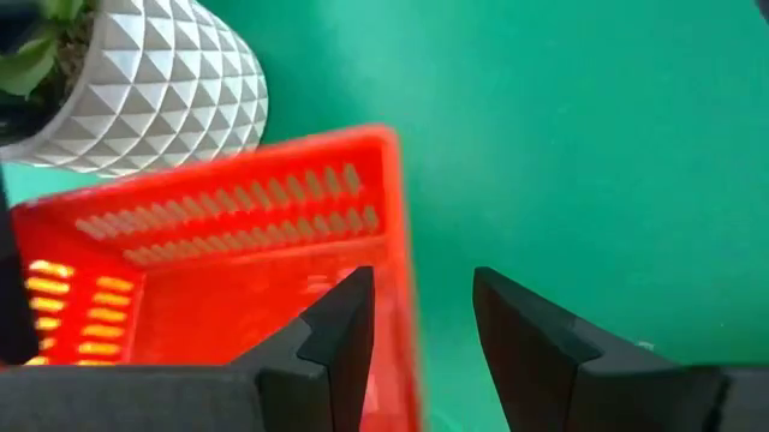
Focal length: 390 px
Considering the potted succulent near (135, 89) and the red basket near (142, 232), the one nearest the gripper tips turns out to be the red basket.
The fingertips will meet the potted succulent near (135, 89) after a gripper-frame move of 13.7 cm left, 5.1 cm up and 10.6 cm forward.
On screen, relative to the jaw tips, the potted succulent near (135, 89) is higher.
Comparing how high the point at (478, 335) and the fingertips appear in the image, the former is lower.
